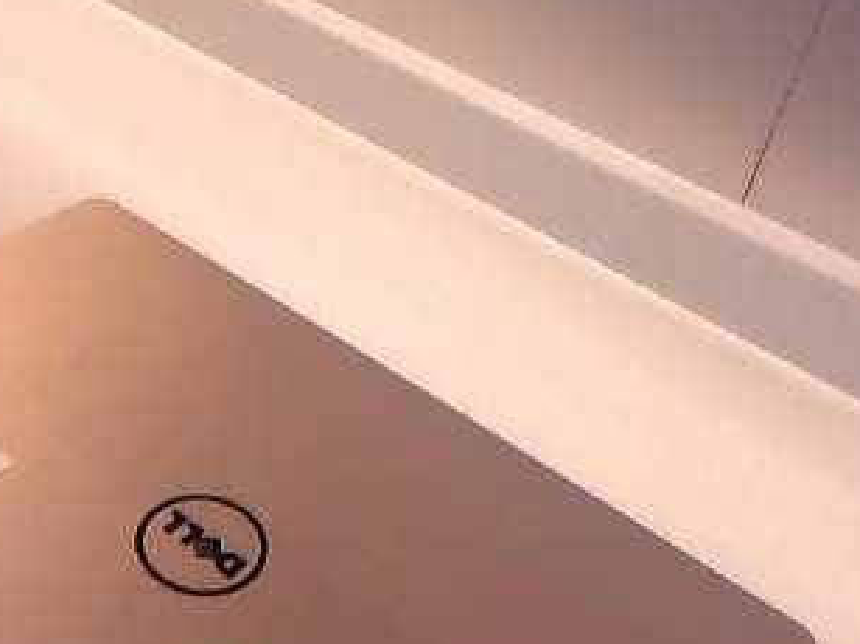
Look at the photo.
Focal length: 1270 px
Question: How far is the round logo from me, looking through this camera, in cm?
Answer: 38.5 centimeters

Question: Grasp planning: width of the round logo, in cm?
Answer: 4.0 centimeters

